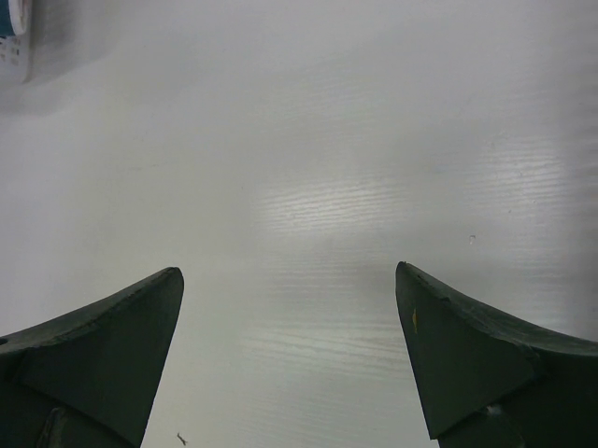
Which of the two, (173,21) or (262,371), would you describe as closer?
(262,371)

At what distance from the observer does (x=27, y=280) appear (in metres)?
0.41

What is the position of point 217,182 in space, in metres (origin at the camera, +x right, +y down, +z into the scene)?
(-0.067, -0.036, 0.297)

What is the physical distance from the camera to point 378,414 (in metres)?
0.24

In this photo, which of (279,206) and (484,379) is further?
(279,206)

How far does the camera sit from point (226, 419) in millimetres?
297

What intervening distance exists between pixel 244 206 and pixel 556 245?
204mm

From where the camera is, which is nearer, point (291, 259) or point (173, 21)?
point (291, 259)

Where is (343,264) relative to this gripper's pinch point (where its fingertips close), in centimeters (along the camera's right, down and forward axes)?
(3.4, 0.7, 10.3)

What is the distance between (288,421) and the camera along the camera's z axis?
0.27 m

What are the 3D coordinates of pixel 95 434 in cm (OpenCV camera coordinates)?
(-4.9, 4.9, 8.7)

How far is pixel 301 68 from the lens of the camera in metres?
0.26

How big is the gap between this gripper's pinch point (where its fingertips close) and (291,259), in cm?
12.0

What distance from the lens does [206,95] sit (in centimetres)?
30.1

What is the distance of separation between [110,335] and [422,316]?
9.0 centimetres

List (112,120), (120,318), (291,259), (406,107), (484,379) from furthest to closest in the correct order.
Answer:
(112,120) → (291,259) → (406,107) → (120,318) → (484,379)

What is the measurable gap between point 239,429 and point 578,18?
1.148 ft

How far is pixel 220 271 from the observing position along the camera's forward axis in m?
0.30

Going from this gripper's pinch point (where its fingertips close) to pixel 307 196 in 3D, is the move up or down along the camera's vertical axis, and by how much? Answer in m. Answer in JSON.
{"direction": "up", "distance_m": 0.041}

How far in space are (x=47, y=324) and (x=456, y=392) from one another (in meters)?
0.10

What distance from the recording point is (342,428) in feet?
0.83

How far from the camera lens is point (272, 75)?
0.901 feet

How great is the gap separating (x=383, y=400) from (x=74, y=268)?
0.33m

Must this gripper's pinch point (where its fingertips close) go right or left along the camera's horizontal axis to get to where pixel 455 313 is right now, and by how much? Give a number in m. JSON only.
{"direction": "right", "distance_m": 0.044}

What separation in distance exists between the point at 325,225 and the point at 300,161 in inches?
1.95

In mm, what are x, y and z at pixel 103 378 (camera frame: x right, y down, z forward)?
(-49, 37, 90)

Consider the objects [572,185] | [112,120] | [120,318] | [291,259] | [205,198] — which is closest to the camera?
[120,318]
